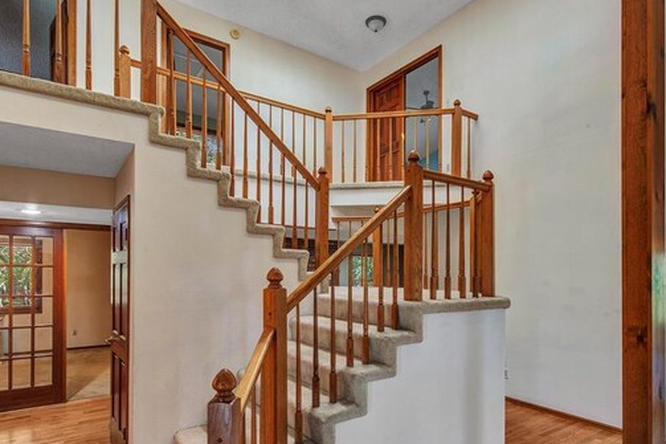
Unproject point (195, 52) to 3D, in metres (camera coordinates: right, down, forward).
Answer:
(-1.03, -1.28, 3.15)

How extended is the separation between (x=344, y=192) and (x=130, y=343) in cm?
291

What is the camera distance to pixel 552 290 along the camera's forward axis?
408 centimetres

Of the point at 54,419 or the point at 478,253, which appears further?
the point at 54,419

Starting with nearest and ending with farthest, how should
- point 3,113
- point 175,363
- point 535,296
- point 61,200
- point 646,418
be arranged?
point 646,418 → point 3,113 → point 175,363 → point 61,200 → point 535,296

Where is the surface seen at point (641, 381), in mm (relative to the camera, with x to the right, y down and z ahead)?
(1202, 617, 1632)

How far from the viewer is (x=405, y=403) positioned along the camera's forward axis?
99.5 inches

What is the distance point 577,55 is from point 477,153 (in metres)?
1.42

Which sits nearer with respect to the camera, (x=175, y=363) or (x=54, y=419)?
(x=175, y=363)

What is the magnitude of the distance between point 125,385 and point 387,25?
5.18 metres

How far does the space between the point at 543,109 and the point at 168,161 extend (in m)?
3.61

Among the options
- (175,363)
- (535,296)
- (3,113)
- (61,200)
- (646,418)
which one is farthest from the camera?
(535,296)

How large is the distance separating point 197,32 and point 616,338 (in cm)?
575

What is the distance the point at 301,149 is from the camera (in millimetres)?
6199

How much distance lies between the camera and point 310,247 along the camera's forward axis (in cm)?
627

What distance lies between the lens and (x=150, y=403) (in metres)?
2.79

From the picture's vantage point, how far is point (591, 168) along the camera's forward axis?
12.5 feet

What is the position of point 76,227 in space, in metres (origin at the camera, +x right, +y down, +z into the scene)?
(-2.93, 0.05, 4.89)

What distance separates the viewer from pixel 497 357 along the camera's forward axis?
2979mm

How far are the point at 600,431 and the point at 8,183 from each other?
520cm

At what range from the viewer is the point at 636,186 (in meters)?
1.65

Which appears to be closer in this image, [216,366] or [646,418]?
[646,418]

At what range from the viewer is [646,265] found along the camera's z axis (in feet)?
5.32
